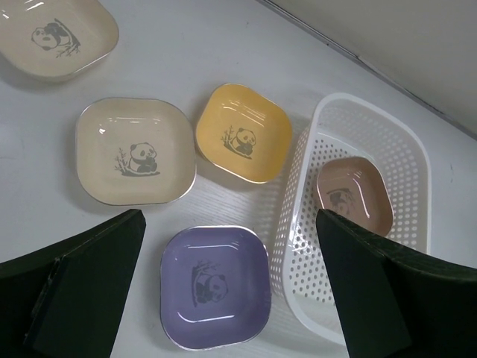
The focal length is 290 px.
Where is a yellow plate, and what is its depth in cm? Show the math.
Pixel: (244, 132)
Edges: (204, 112), (286, 154)
Apparent size = √((286 − 204)² + (154 − 112)²) = 92 px
True size ≈ 14.1 cm
Distance from the camera = focal length × true size / apparent size = 290 × 14.1 / 92 = 44.4 cm
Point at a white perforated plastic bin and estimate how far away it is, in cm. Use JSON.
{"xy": [348, 127], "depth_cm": 51.5}
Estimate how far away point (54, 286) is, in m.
0.079
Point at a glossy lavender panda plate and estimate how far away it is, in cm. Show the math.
Pixel: (216, 294)
Edges: (161, 289), (270, 286)
Apparent size = √((270 − 161)² + (289 − 286)²) = 109 px
True size ≈ 14.1 cm
Distance from the camera = focal length × true size / apparent size = 290 × 14.1 / 109 = 37.5 cm
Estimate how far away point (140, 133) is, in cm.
40.7
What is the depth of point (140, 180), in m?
0.391
